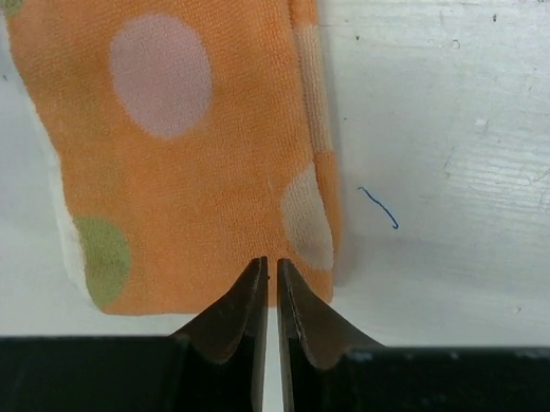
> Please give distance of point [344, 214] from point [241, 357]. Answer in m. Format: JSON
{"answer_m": 0.113}
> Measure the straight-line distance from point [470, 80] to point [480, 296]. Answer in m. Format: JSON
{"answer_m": 0.090}
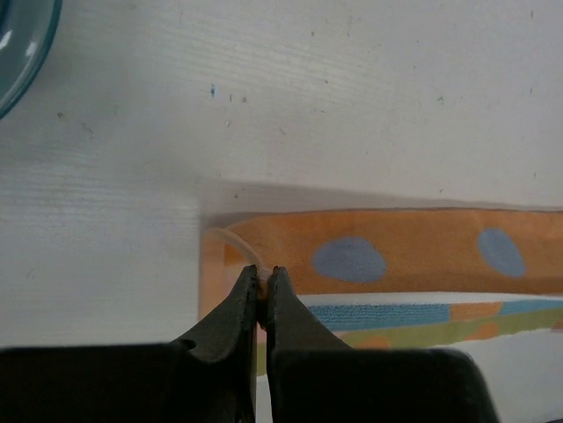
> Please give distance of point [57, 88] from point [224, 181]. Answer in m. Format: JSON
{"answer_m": 0.096}
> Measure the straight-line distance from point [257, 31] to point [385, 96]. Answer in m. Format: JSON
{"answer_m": 0.093}
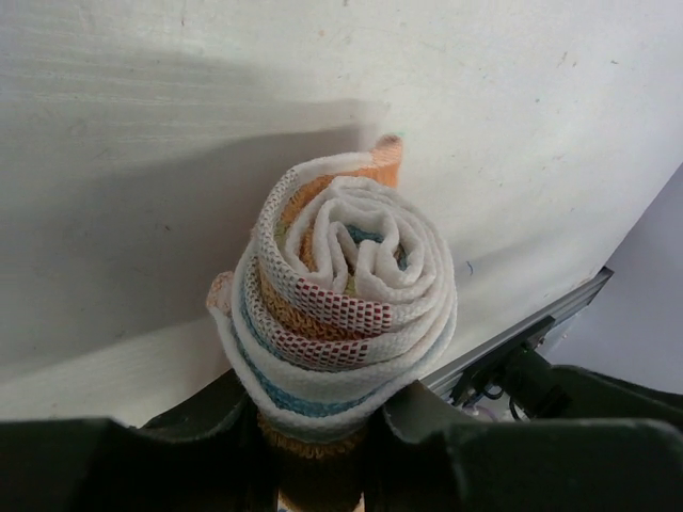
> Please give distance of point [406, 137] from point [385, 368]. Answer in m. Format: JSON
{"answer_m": 0.105}
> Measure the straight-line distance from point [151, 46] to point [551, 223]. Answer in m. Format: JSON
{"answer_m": 0.325}
